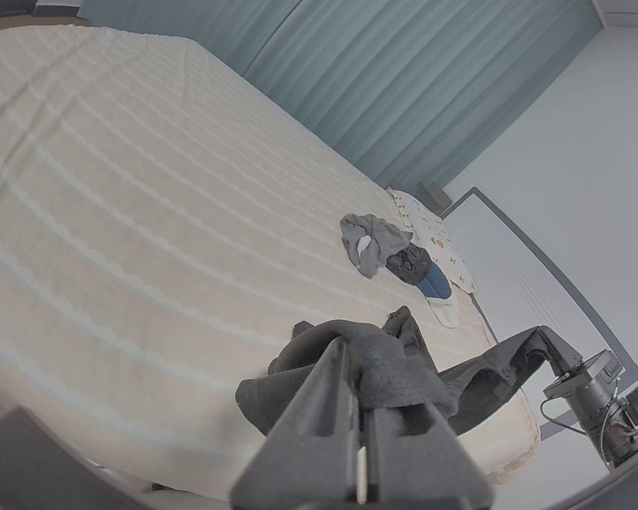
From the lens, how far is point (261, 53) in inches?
48.51

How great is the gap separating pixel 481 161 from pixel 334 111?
3.918 feet

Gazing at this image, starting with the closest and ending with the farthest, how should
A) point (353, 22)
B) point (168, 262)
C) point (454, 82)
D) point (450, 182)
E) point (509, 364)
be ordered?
point (509, 364)
point (168, 262)
point (353, 22)
point (454, 82)
point (450, 182)

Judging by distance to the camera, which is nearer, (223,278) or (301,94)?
(223,278)

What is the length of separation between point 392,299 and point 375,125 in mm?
1331

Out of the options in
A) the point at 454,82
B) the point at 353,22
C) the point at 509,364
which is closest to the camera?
the point at 509,364

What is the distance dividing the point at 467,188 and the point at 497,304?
952 millimetres

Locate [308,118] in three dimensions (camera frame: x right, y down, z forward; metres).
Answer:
(-0.094, -0.916, 1.506)

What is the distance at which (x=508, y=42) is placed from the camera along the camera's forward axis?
3.215 feet

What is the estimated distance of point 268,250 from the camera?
1.574ft

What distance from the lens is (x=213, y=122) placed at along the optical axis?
625 mm

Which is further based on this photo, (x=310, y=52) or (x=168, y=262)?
(x=310, y=52)

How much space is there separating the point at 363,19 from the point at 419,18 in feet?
1.19

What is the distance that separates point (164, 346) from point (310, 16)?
1.73m

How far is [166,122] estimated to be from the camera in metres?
0.48

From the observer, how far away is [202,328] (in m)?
0.31

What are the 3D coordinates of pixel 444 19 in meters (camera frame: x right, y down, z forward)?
(0.754, -1.482, 0.976)

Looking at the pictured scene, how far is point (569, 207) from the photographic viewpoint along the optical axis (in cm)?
83.3

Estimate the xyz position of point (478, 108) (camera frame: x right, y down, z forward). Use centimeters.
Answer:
(115.2, -105.3, 134.1)

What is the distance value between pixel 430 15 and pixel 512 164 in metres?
1.15

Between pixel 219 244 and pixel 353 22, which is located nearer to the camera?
pixel 219 244

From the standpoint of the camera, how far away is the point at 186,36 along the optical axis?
3.758 feet

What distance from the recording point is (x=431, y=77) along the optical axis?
4.093 ft
